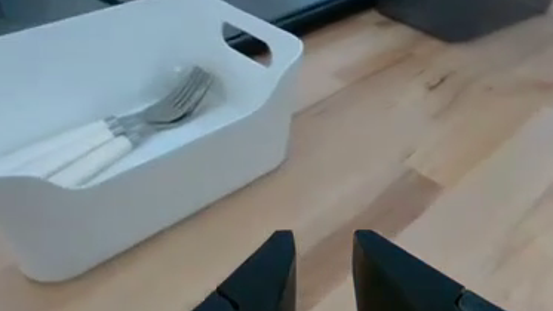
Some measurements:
Question: How far apart are the point at (313, 148) and the point at (527, 99) in real space, point to point?
Answer: around 19.4 cm

Question: How far apart are the point at (205, 30) and the point at (337, 206) in real space, point to point?
Answer: around 16.7 cm

Question: How far apart are the point at (326, 147) and the point at (341, 88) in real space, point to point?
Answer: around 8.5 cm

Question: which is deeper the point at (313, 148) or the point at (341, 88)
Answer: the point at (341, 88)

Question: Find the depth of the point at (495, 157).
Answer: around 33.6 cm

